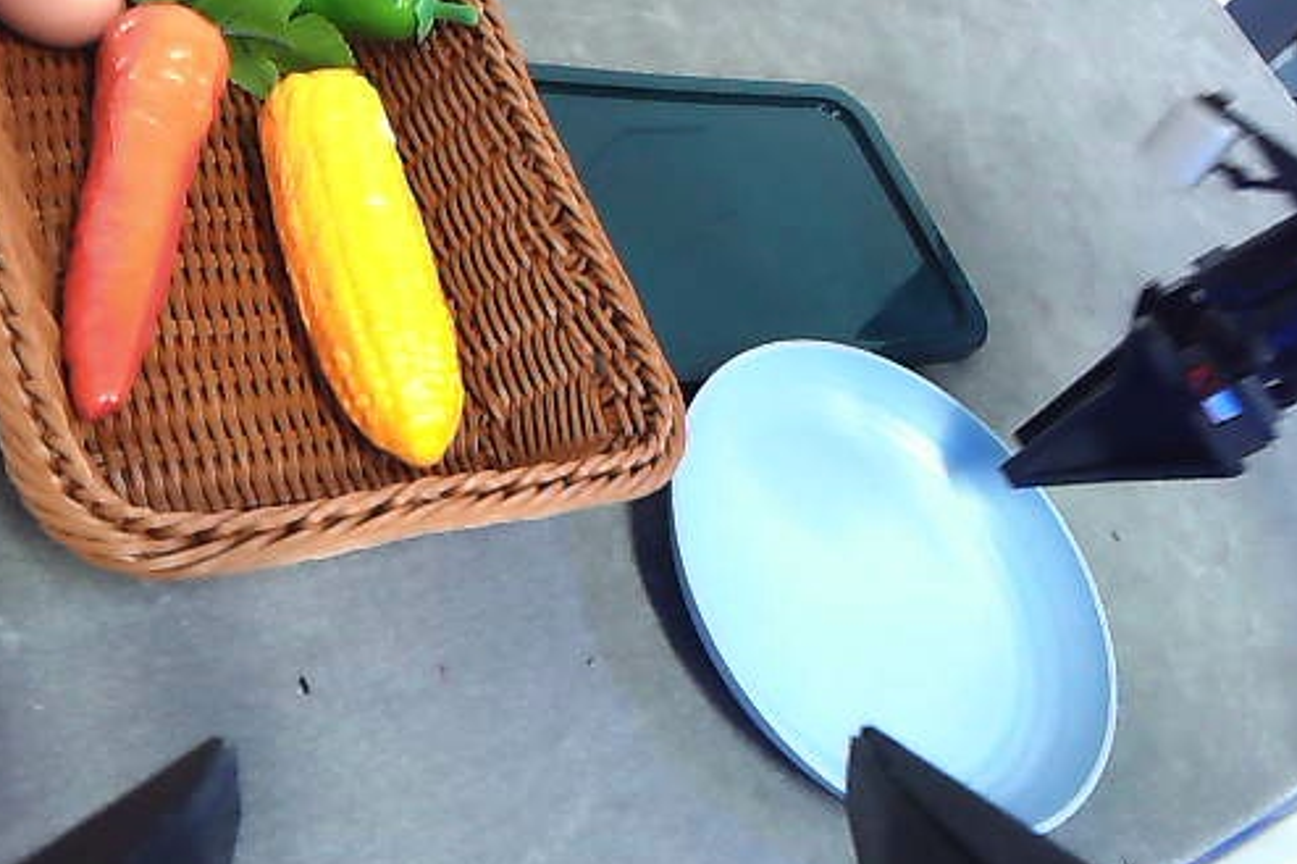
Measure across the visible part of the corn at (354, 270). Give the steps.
True span ≈ 4.2 cm
Opposite edges: (296, 289), (429, 247)
Apparent span = √((429 - 296)² + (289 - 247)²) = 139 px
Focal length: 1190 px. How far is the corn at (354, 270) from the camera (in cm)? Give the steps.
Distance = focal length × true span / apparent span = 1190 × 4.2 / 139 = 36.0 cm
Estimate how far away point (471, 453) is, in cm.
39.8
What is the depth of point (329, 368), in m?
0.358
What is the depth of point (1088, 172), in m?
0.729
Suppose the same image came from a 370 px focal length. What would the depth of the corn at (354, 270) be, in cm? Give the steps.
Distance = focal length × true span / apparent span = 370 × 4.2 / 139 = 11.2 cm
